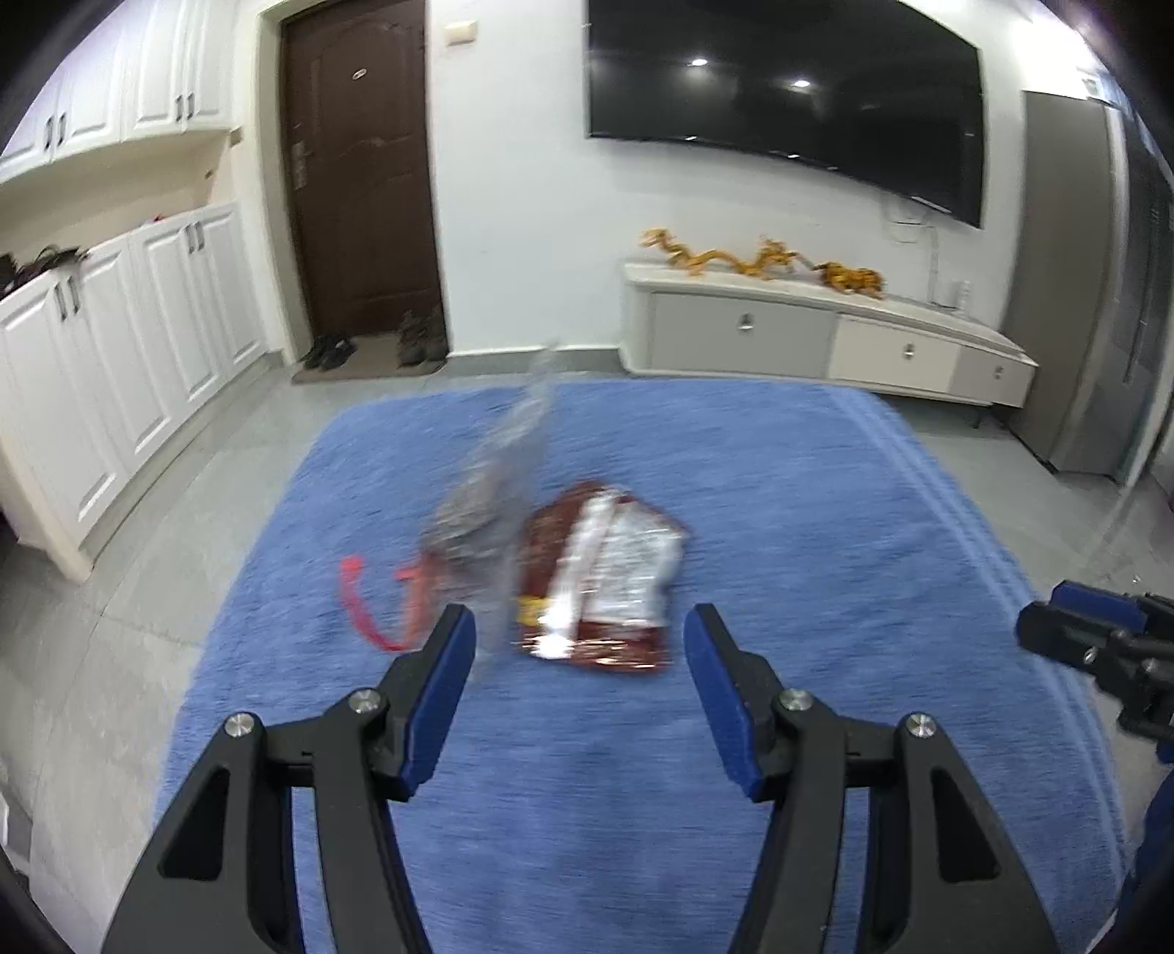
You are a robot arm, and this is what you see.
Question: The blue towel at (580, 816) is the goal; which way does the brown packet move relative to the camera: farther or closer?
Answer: closer

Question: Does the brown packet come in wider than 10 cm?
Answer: nope

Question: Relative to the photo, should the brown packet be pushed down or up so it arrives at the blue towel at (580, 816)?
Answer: down

